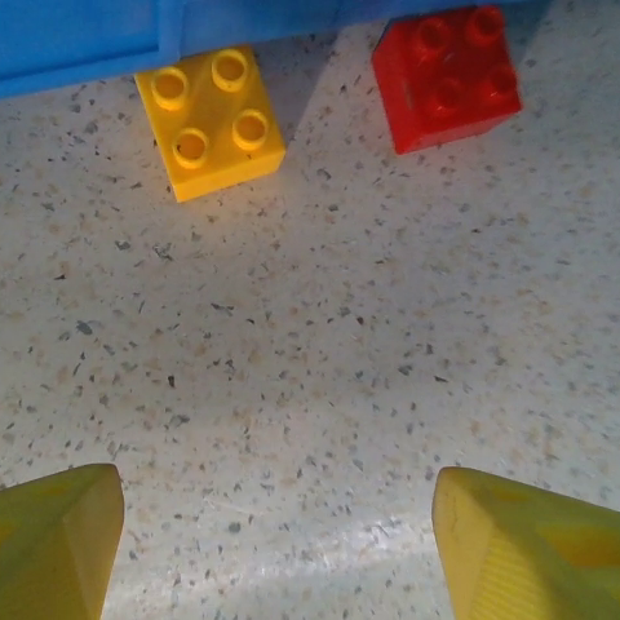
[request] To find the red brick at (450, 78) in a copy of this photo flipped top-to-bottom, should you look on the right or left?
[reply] Right
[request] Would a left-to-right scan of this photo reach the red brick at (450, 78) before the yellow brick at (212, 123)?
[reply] No
